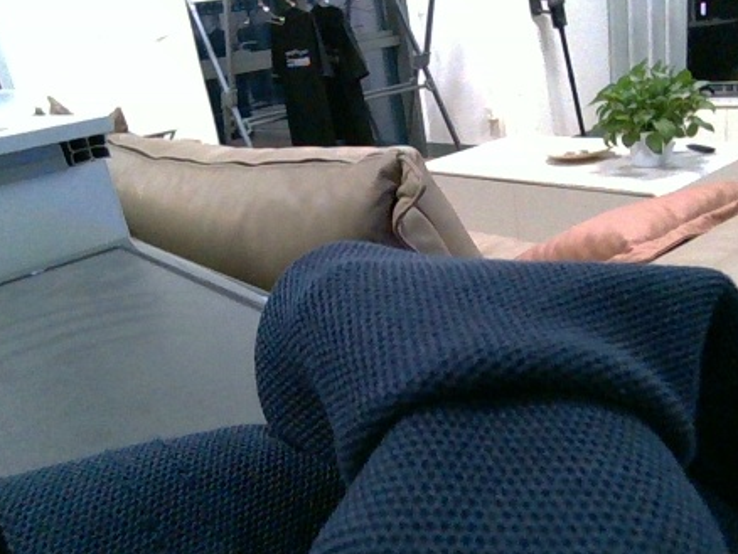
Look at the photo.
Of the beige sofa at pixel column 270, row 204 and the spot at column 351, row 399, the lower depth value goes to the spot at column 351, row 399.
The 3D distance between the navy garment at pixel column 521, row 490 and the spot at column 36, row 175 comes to 64.4 centimeters.
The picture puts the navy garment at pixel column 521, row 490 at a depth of 5.9 centimeters.
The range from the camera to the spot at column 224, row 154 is 90.1 centimeters.
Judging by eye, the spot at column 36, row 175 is 61.5 centimeters from the camera.
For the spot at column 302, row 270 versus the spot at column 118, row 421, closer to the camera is the spot at column 302, row 270.
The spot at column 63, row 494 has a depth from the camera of 8.6 centimeters.
